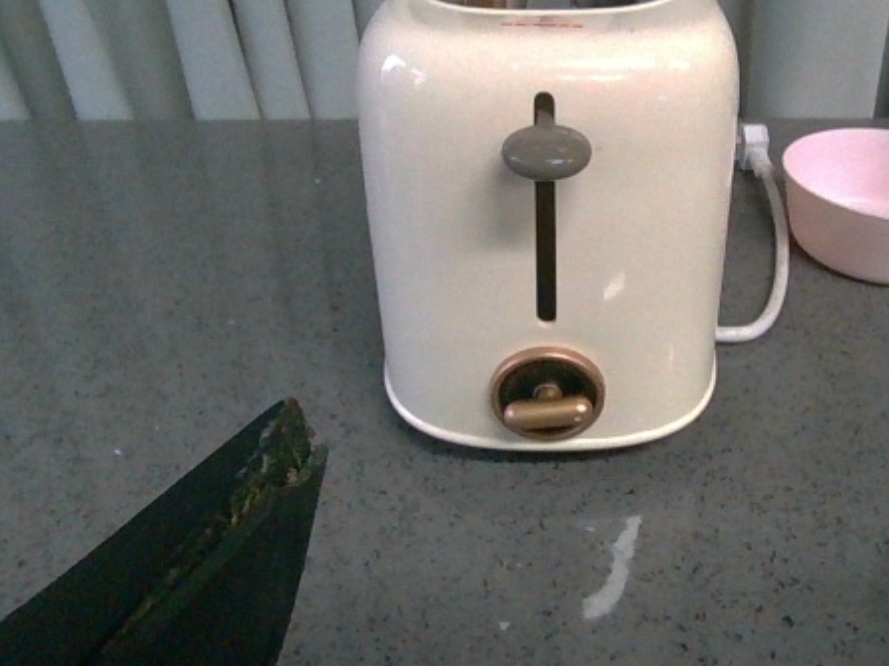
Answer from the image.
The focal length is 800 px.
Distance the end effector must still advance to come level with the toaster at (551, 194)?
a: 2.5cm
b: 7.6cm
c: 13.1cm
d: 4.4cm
c
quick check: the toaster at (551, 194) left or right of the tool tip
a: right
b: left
b
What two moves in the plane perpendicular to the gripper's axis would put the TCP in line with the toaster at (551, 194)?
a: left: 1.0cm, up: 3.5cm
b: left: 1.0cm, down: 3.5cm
b
